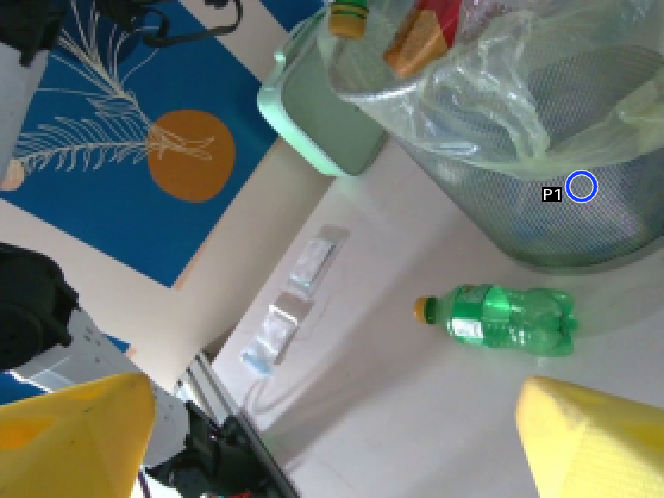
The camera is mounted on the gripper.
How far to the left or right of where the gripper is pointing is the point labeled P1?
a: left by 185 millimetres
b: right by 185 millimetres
b

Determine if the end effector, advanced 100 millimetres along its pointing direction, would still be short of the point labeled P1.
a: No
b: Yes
b

